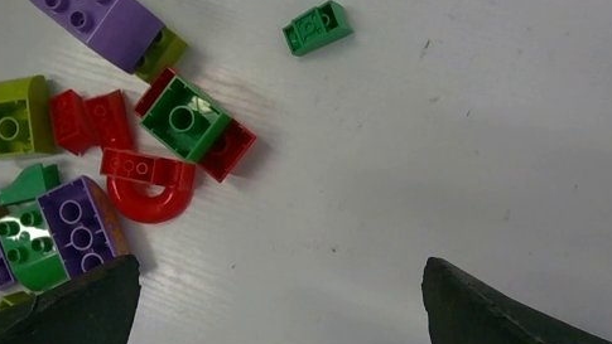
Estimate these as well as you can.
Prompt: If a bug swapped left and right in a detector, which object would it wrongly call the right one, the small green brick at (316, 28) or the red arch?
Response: the red arch

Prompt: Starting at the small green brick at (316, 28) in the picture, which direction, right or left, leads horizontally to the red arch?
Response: left

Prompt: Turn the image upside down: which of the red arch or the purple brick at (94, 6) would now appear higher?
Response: the red arch

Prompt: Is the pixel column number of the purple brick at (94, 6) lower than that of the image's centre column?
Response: yes

